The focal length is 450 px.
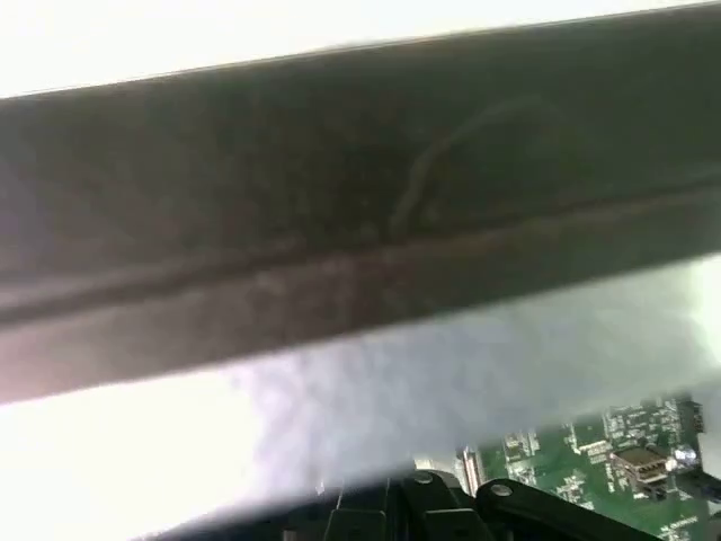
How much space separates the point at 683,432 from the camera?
0.196 meters

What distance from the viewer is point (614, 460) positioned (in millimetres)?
191

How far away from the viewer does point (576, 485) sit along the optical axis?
0.189 m

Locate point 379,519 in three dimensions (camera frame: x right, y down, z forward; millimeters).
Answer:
(5, 63, 115)

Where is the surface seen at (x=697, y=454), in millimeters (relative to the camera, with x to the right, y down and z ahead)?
(150, 79, 196)

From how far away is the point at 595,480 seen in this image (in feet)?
0.624

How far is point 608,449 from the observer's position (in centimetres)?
19.1

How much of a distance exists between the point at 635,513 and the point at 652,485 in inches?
0.74

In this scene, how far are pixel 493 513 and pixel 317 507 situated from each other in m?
0.053

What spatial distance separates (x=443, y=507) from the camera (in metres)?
0.122

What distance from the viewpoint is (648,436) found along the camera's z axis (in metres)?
0.194

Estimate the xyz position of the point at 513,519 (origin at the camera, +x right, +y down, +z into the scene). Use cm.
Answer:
(4.5, 7.2, 13.0)

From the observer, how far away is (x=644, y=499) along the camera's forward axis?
19.4 cm

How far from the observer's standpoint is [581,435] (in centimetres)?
18.9
